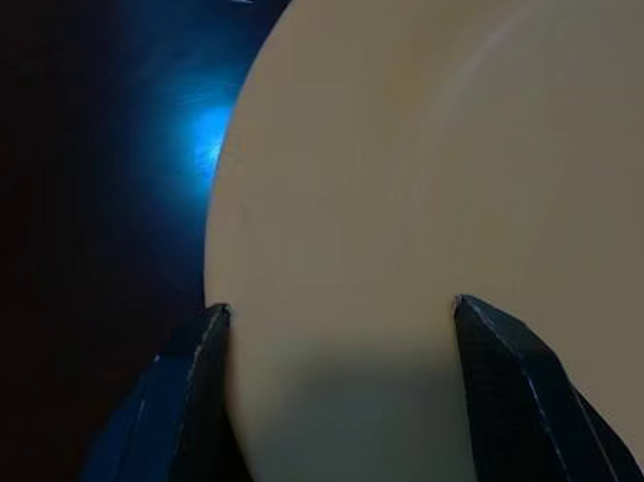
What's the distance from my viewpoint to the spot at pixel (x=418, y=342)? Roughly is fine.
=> ~11 cm
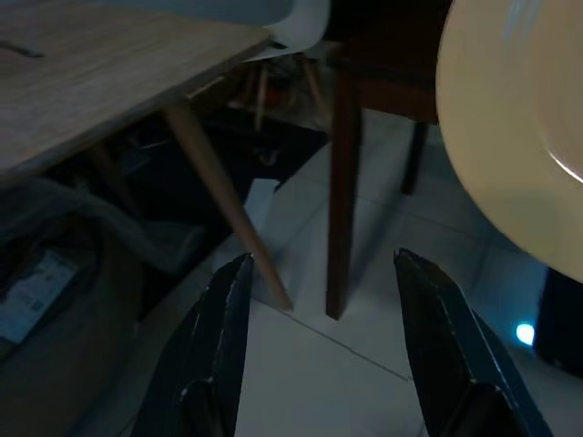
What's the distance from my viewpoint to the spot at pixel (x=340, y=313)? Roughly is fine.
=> ~91 cm
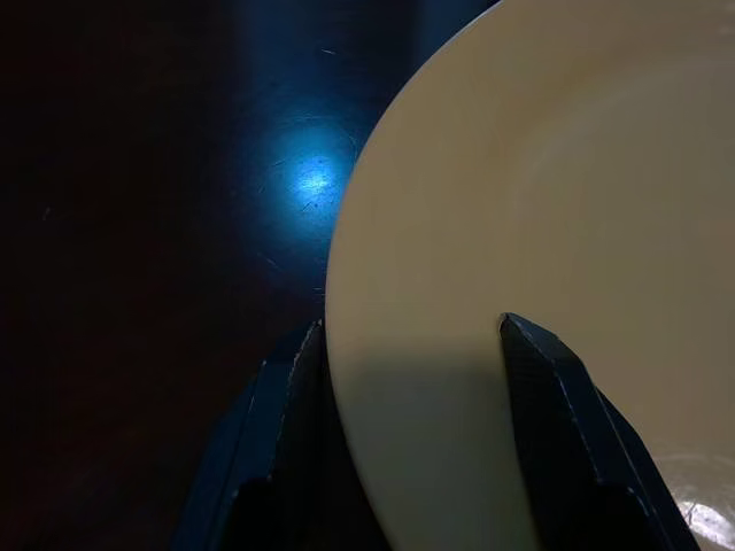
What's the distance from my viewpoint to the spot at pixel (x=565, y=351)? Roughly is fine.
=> ~9 cm
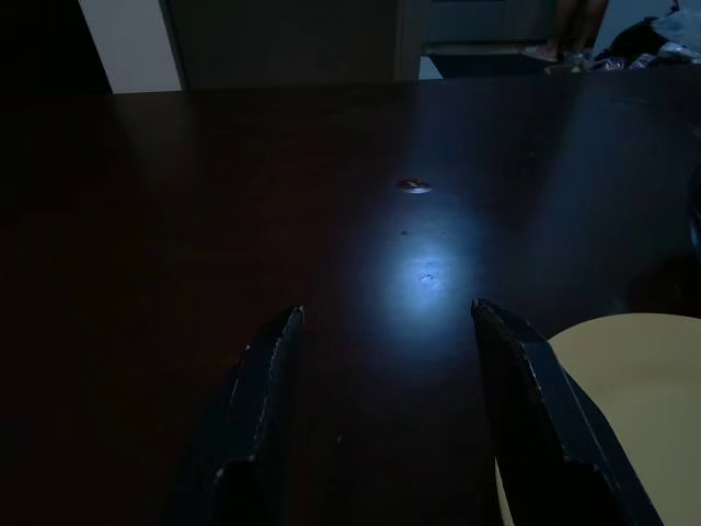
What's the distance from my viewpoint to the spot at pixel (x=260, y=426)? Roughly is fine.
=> ~7 cm
